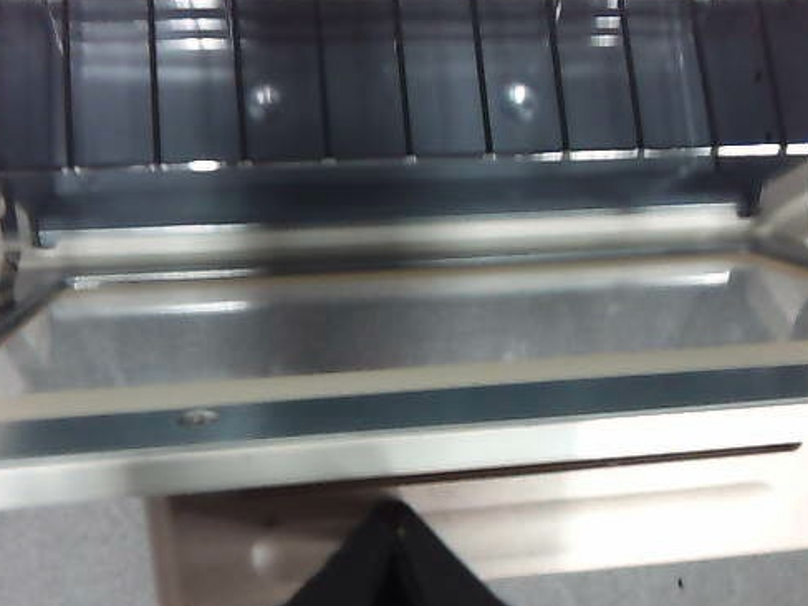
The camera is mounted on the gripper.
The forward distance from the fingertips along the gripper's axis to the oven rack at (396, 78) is 0.18 metres.
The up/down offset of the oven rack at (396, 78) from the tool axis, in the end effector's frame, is 0.08 metres up.
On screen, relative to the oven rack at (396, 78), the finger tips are lower.
